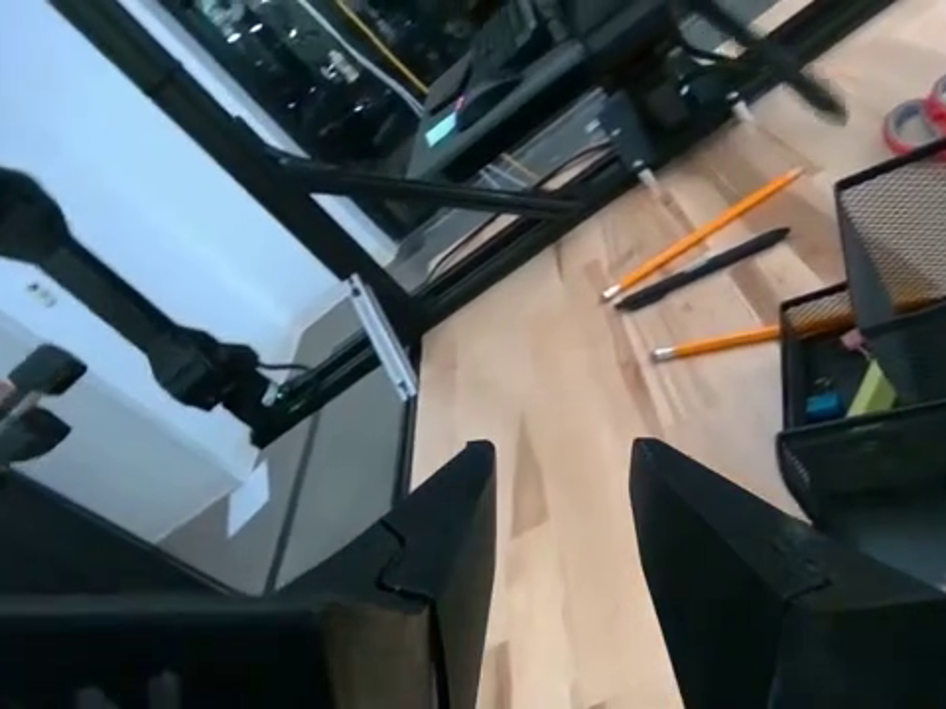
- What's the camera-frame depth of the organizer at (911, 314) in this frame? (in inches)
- around 9.2 inches
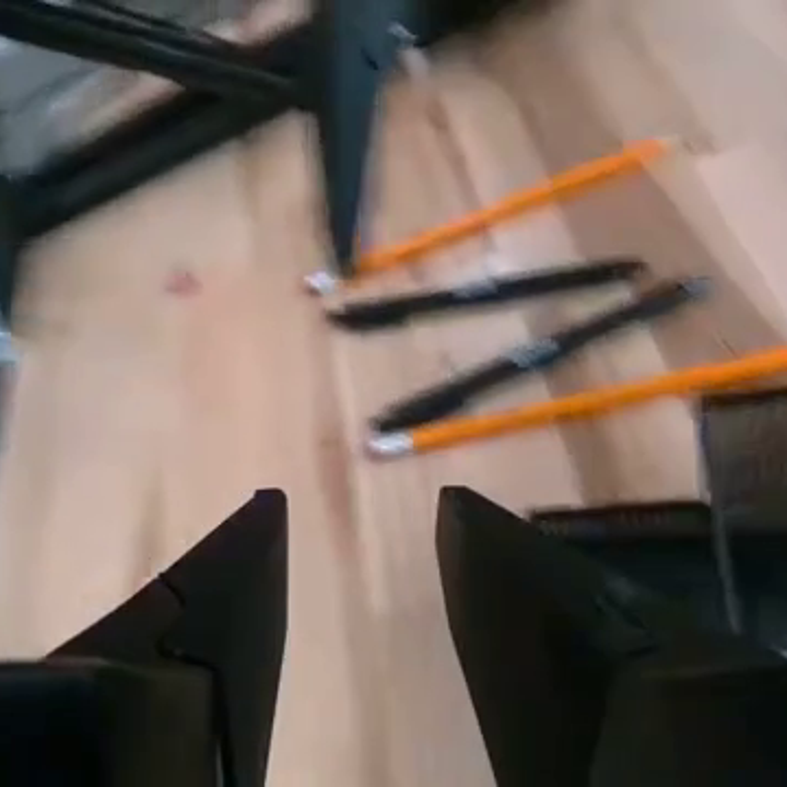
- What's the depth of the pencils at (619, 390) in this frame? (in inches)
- around 10.6 inches
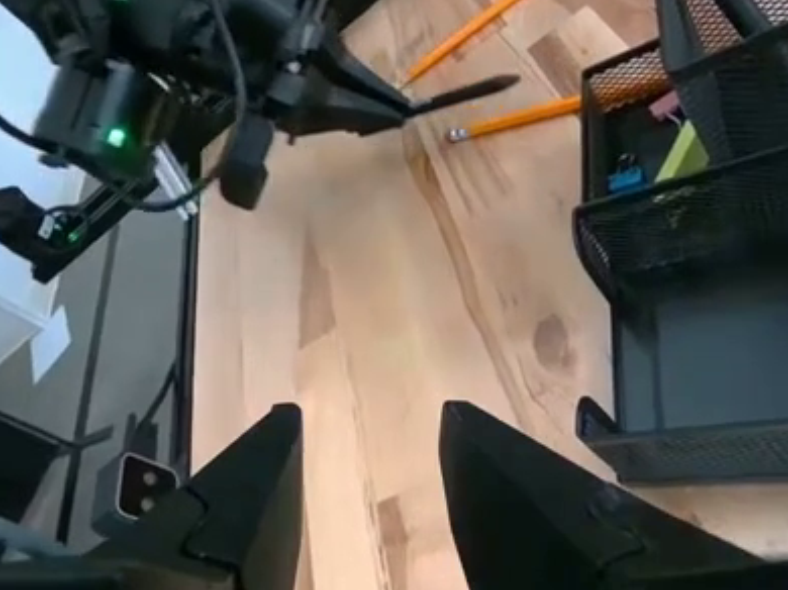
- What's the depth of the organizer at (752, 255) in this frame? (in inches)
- around 10.5 inches
